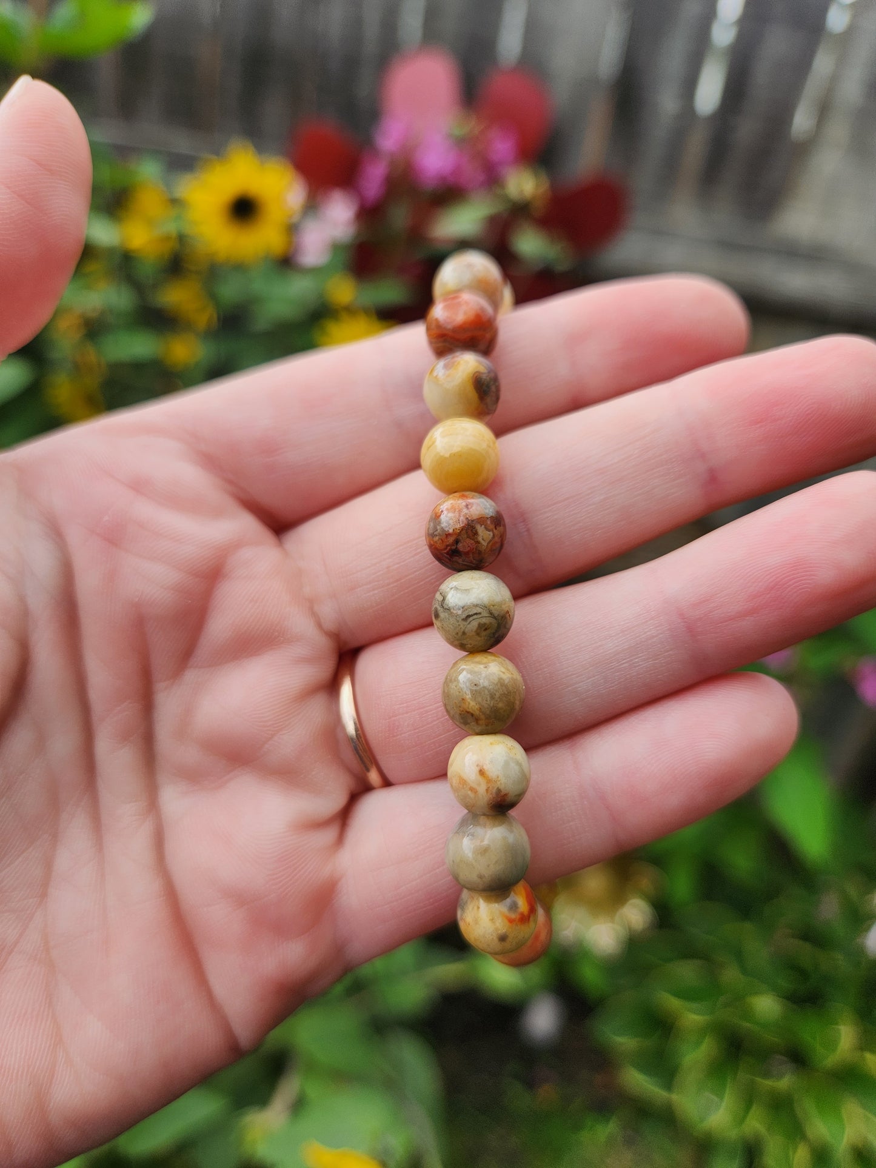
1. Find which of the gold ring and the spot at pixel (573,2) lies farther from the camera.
spot at pixel (573,2)
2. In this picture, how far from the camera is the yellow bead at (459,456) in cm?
12.2
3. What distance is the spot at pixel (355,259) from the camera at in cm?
16.8
